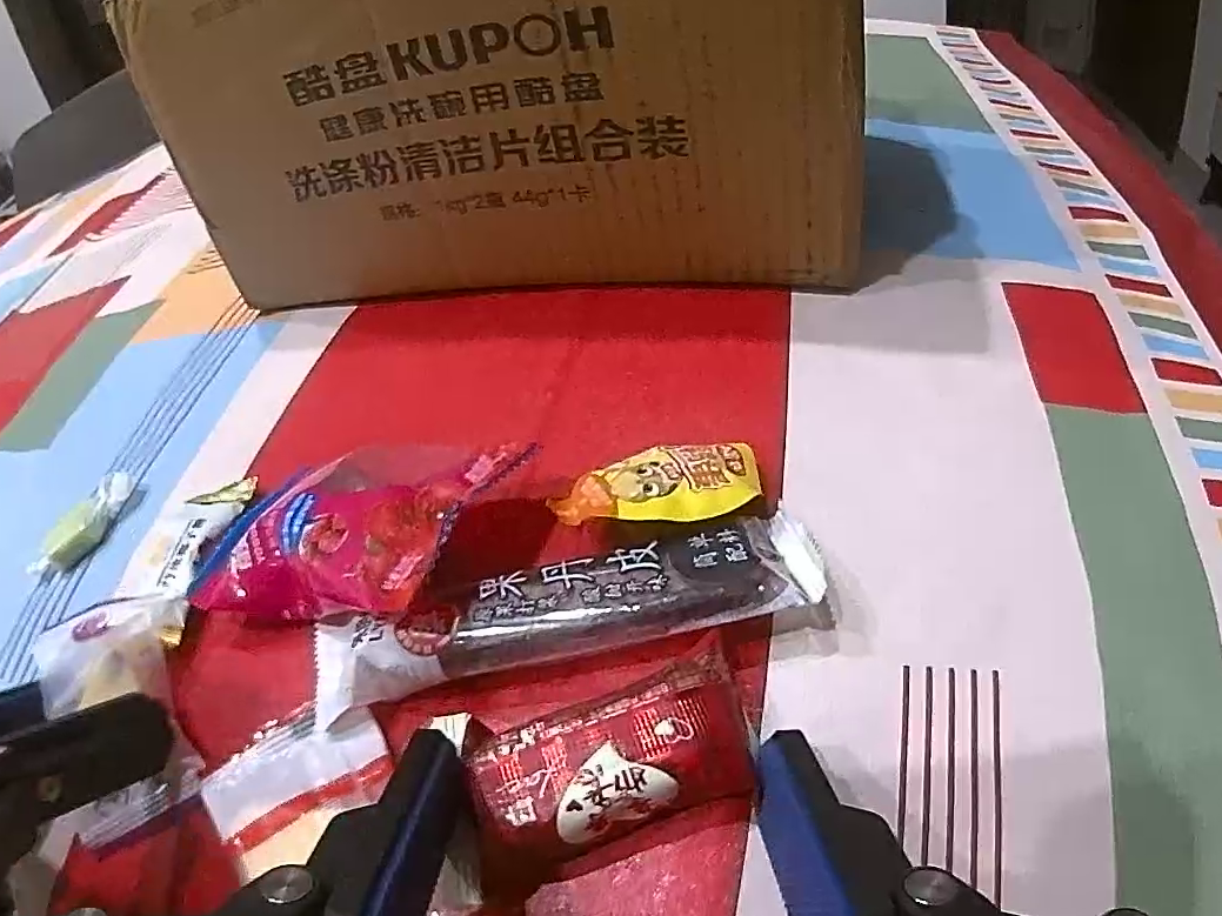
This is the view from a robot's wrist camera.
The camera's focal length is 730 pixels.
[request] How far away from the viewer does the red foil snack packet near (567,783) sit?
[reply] About 5in.
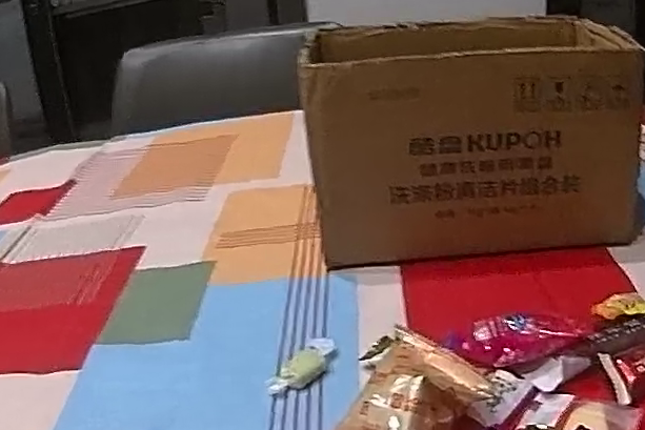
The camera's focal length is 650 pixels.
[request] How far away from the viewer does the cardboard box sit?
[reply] About 17in.
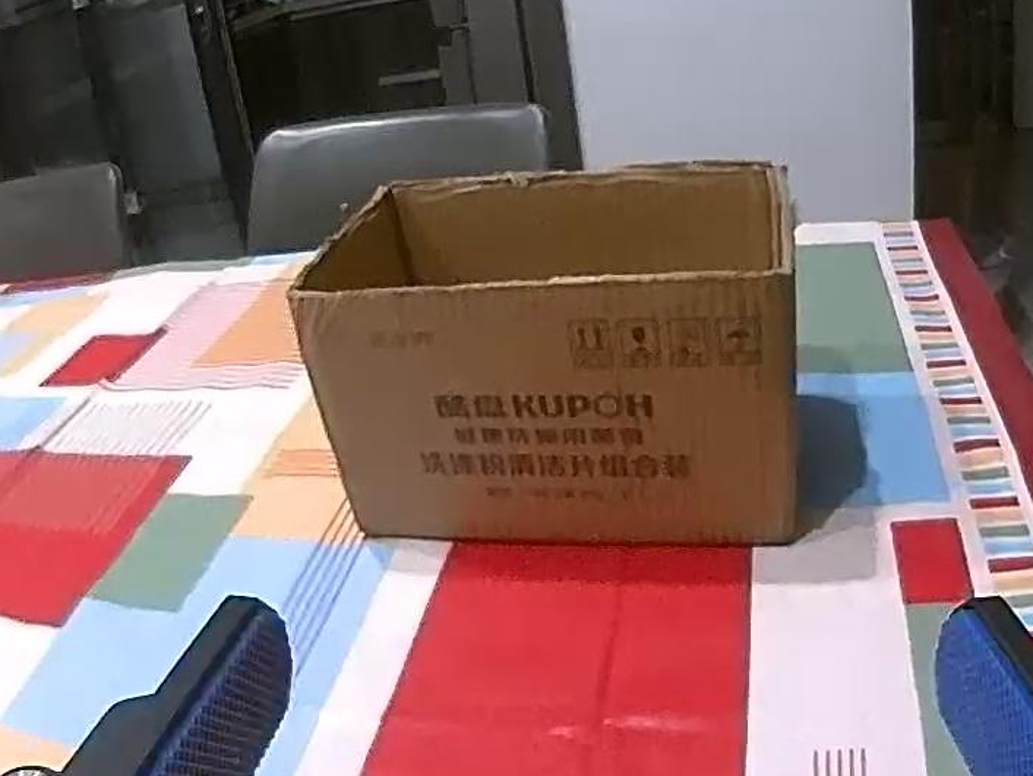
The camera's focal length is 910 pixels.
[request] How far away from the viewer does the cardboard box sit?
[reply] About 16in.
